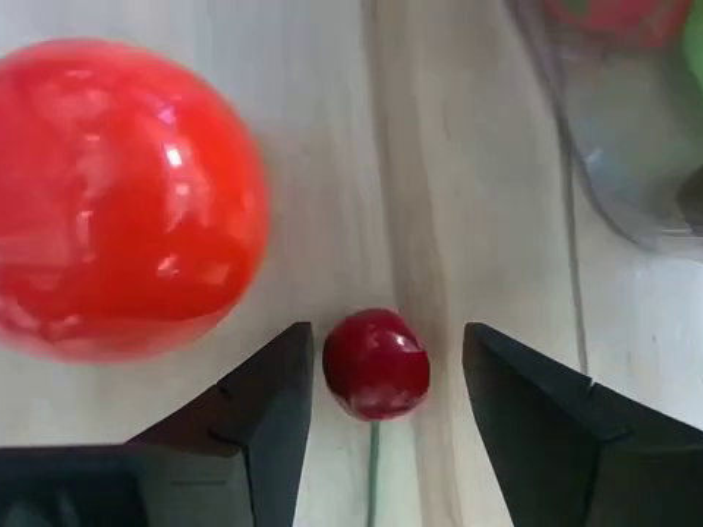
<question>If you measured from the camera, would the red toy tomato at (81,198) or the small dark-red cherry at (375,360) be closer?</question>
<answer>the red toy tomato</answer>
